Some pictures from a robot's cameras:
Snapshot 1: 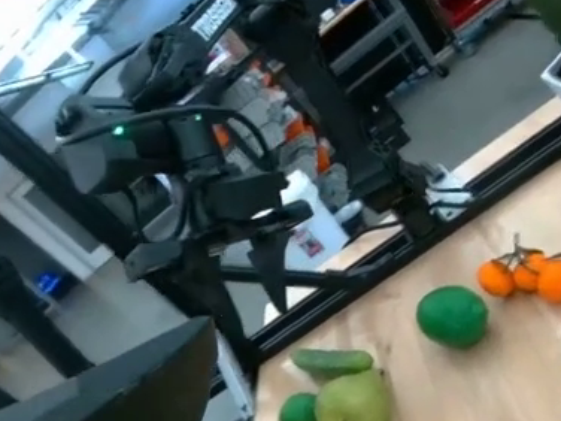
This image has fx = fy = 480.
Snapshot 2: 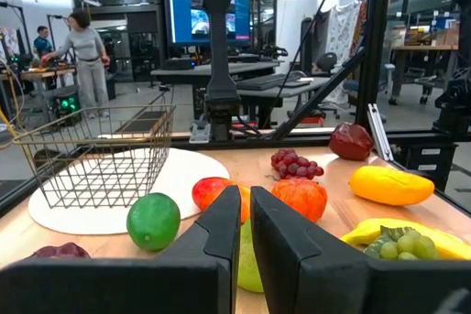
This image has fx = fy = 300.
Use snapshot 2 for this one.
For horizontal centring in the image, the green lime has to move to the right.
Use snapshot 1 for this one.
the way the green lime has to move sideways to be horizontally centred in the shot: left.
